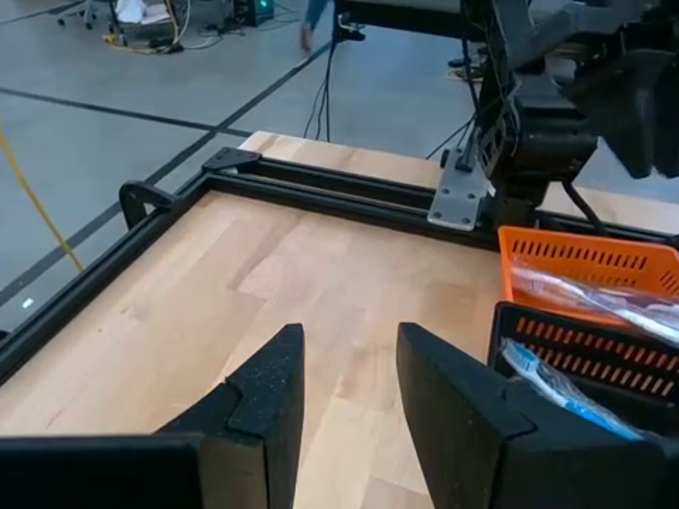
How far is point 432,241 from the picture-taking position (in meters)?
0.513

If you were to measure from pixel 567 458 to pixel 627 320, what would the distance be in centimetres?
35.1

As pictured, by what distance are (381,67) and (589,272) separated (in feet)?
11.070

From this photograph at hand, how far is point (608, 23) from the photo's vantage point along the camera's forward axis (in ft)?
0.920

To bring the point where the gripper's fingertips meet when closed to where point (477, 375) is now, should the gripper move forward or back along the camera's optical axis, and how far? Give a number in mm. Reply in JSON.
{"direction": "back", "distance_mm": 31}

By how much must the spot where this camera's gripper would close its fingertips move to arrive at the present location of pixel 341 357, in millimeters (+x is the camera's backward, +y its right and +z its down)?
(-277, -1, 66)

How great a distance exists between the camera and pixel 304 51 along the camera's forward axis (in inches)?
149.95

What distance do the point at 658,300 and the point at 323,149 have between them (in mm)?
450

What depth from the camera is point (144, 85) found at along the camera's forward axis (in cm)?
320.7

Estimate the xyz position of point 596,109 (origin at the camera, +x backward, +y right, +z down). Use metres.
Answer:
(-0.331, 0.177, -0.101)

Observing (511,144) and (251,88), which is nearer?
(511,144)

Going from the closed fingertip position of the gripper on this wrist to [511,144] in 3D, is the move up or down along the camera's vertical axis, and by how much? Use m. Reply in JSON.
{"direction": "up", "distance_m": 0.120}

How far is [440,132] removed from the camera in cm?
264.2

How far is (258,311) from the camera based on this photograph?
42.1cm

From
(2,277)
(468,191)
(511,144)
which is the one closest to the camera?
(511,144)

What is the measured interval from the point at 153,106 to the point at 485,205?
2922 mm

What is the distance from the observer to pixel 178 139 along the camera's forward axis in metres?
2.569

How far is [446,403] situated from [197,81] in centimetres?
360.2

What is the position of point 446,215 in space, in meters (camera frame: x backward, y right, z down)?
(-0.512, 0.115, -0.043)

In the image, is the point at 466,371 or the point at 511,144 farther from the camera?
the point at 511,144

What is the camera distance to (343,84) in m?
3.200

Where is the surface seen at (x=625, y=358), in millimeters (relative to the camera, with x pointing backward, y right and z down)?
(-349, 209, 76)

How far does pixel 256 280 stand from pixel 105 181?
2087 millimetres

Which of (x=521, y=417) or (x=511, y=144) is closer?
(x=521, y=417)

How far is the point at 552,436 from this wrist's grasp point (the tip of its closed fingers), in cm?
5.6

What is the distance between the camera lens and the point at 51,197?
2.068 meters

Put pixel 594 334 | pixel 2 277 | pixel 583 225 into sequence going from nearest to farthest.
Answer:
pixel 594 334 → pixel 583 225 → pixel 2 277
